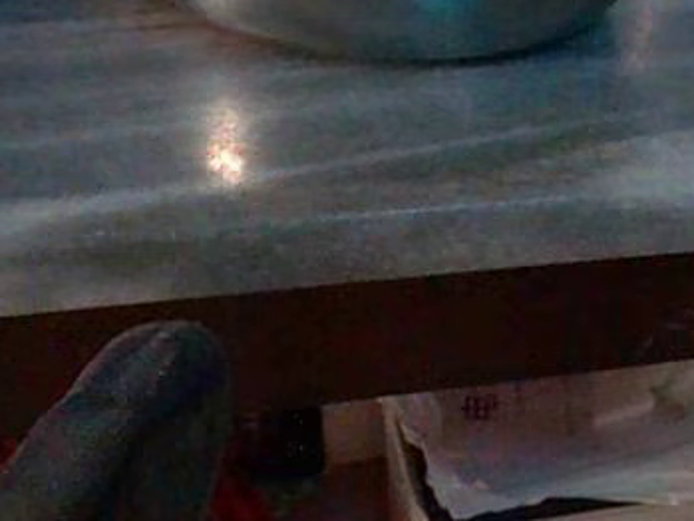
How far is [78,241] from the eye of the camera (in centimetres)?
15.0

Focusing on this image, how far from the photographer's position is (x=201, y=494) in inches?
3.51

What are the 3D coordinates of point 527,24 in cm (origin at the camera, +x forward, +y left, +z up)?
(18.9, -4.2, 5.5)

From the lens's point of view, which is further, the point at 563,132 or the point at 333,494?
the point at 333,494

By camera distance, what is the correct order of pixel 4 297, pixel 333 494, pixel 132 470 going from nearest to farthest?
pixel 132 470
pixel 4 297
pixel 333 494

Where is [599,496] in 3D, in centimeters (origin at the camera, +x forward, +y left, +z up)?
(63.9, -21.0, -19.6)

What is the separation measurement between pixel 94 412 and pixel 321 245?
8.4 cm

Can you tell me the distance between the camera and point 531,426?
66.3 centimetres

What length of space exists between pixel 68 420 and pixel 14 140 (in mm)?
108

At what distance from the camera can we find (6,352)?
0.552 ft

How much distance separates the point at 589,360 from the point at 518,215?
60 millimetres

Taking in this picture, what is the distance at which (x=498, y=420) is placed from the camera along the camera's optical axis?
2.197ft

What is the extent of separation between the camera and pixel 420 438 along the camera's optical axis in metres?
0.66

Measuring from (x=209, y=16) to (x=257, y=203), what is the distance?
68 millimetres

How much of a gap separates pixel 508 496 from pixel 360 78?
50.5cm

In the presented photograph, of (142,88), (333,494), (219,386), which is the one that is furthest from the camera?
(333,494)

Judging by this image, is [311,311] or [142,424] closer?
[142,424]

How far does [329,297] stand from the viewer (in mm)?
168

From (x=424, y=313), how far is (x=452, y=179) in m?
0.03

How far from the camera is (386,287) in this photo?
168 mm

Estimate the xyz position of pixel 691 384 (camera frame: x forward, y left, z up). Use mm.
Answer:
(694, -312, -112)

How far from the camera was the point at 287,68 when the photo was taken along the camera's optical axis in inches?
7.52

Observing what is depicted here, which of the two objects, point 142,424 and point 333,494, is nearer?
point 142,424
